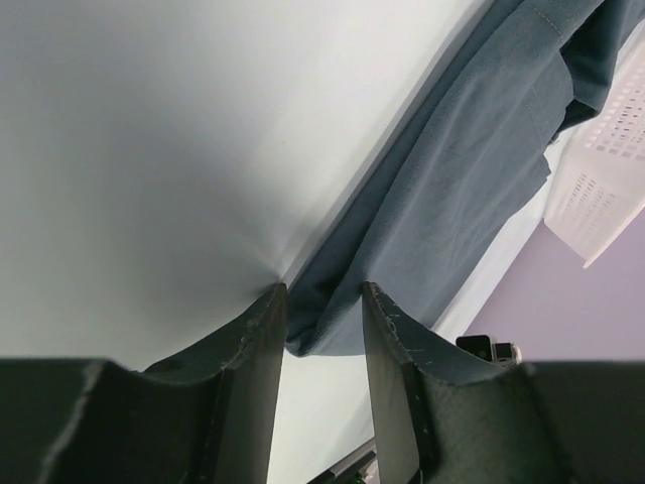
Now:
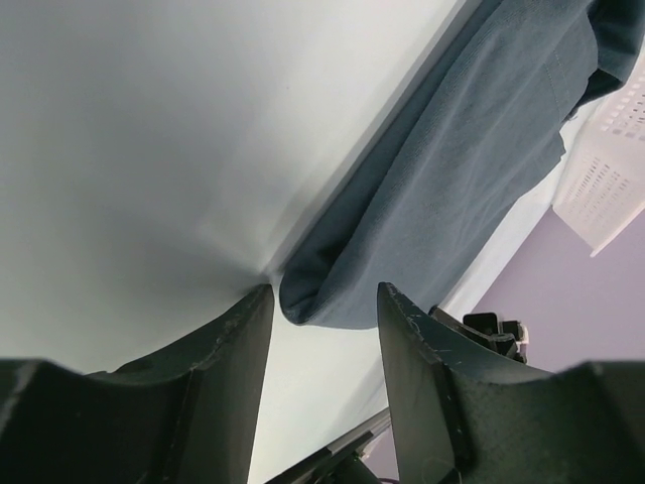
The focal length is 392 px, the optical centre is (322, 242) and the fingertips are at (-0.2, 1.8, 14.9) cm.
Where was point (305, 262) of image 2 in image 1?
[304, 294]
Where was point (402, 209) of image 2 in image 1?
[394, 241]
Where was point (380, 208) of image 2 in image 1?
[373, 243]
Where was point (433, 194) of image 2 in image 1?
[423, 224]
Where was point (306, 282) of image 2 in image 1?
[306, 314]
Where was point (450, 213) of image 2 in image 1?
[441, 240]
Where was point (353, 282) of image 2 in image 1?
[350, 310]
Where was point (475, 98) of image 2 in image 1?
[458, 136]
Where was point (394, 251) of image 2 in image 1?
[388, 279]
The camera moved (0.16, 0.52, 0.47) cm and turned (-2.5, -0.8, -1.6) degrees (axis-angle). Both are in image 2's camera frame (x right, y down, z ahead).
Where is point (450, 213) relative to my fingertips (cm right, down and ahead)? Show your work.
In image 1: (441, 240)
Lens distortion: small, but the shift is too small to rely on once the turn is undone
Estimated depth: about 19.6 cm
Right of the camera = (x - centre x) * depth / focal length = (450 - 322) * 19.6 / 392 = 6.4 cm
Down from the camera = (y - centre y) * depth / focal length = (213 - 242) * 19.6 / 392 = -1.5 cm
Offset = (right, down, depth) - fingertips = (6.4, -1.5, 19.6) - (-0.2, 1.8, 14.9) = (6.6, -3.3, 4.7) cm
If I closed now, would that point be between the fingertips? no
